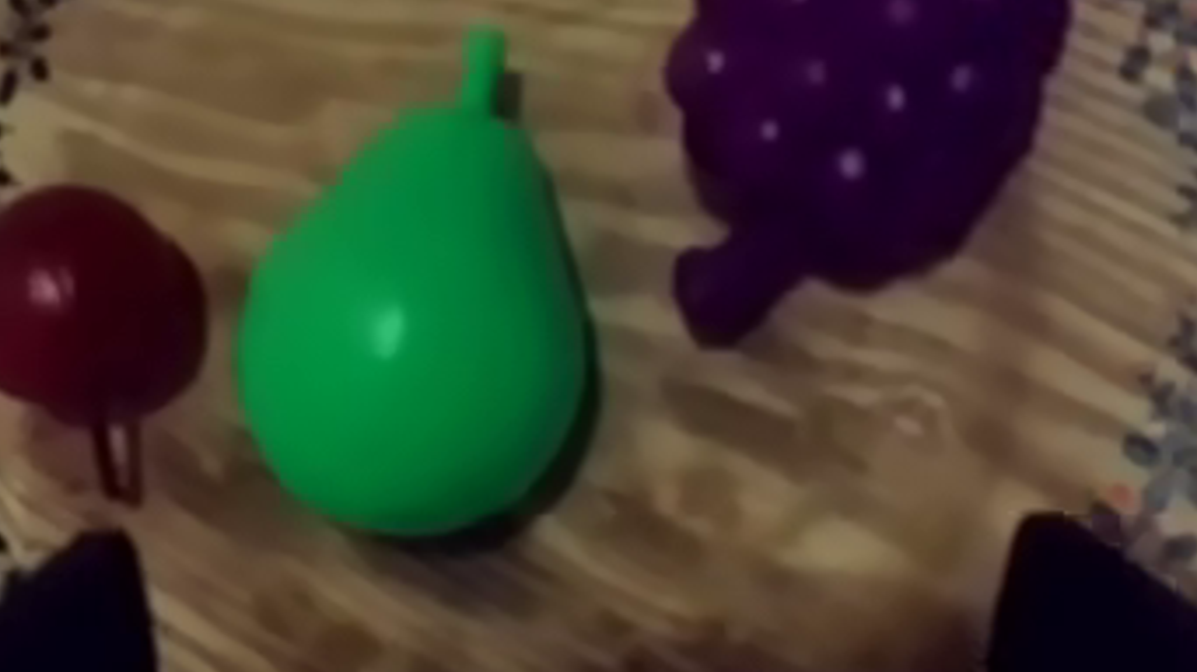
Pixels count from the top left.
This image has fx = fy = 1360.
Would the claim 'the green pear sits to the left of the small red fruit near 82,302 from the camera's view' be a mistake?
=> yes
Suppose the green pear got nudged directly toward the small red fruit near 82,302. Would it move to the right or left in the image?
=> left
